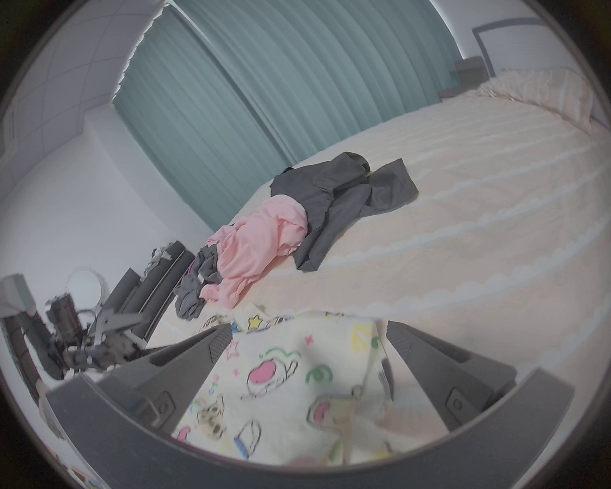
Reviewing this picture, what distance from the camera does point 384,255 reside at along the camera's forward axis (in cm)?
18.4

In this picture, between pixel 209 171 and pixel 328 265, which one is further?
pixel 209 171

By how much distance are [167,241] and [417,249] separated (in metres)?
2.52

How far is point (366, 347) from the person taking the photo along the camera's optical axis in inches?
4.22

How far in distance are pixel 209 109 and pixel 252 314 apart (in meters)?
1.83

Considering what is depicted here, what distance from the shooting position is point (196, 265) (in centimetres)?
36.8

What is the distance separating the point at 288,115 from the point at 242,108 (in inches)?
16.79

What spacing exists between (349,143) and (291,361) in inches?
38.06

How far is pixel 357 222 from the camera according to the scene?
0.26 meters

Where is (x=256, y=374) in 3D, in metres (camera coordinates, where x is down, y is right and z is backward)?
(0.116, -0.044, -0.121)

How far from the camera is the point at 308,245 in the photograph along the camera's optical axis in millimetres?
255

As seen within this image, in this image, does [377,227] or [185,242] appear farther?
[185,242]

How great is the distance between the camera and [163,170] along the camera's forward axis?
63.47 inches

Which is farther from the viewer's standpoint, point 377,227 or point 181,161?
point 181,161

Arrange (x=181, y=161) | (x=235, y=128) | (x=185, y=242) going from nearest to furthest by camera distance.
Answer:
(x=235, y=128) → (x=181, y=161) → (x=185, y=242)

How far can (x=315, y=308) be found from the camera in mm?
188

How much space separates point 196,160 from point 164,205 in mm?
722

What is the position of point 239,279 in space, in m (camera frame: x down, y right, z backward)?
(0.062, -0.120, -0.287)

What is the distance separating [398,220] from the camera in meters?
0.21

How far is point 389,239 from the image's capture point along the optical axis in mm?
197

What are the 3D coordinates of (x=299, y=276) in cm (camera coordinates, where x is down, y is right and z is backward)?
(4.7, -0.8, -24.7)

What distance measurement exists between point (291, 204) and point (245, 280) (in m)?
0.17

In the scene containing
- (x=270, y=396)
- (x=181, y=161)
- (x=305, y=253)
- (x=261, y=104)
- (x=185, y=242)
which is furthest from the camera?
(x=185, y=242)
